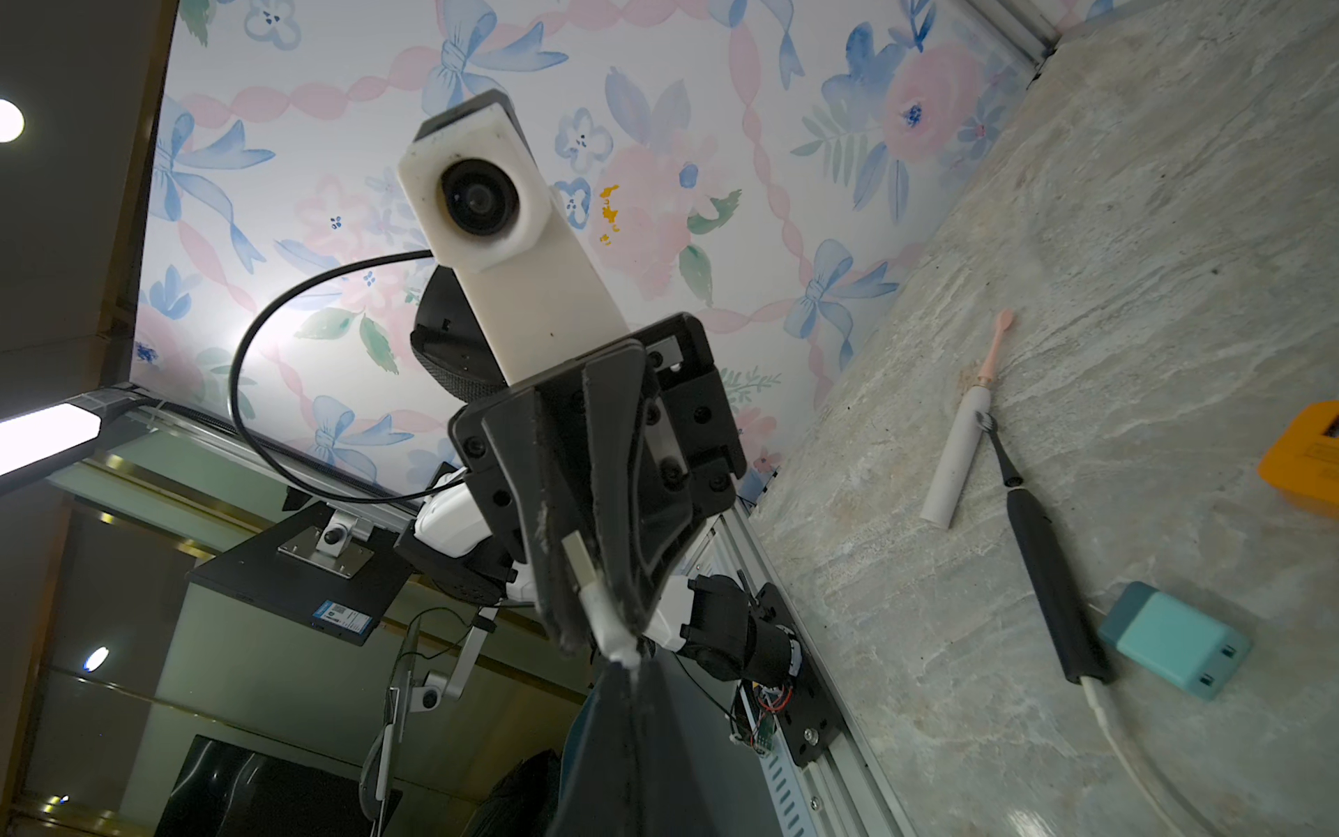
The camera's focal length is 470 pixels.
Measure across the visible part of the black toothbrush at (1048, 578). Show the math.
Real size: about 21.2 cm
Edges: (977, 411), (1090, 676)
Apparent size = sqrt((1090 - 977)^2 + (676 - 411)^2) = 288 px
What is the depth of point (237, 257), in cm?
62.7
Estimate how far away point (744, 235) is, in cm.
69.1
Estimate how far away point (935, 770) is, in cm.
36.6
